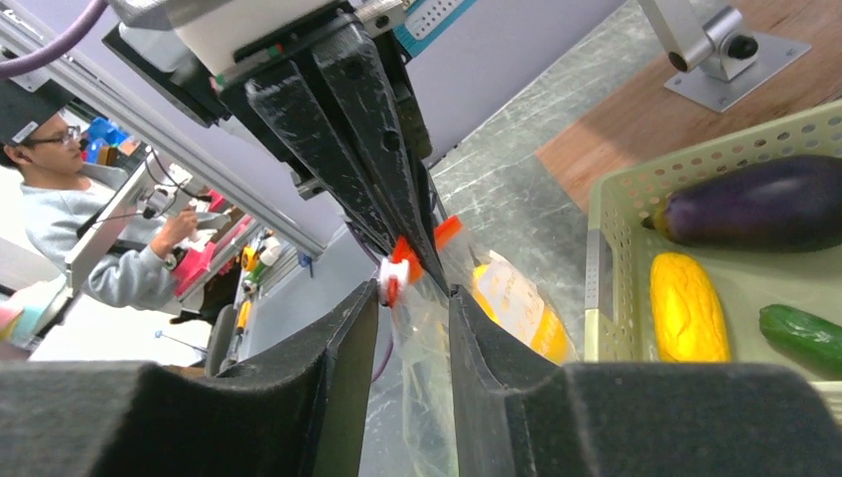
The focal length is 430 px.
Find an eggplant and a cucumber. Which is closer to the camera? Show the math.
Eggplant: at (764, 208), depth ≈ 31.5 cm
Cucumber: at (799, 332), depth ≈ 28.4 cm
Compare the depths: 28.4 < 31.5
Closer to the camera: cucumber
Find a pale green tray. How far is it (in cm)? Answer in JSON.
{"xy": [759, 280], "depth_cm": 34.3}
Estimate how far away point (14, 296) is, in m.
2.354
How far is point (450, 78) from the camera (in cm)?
80.9
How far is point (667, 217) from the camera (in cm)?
37.7
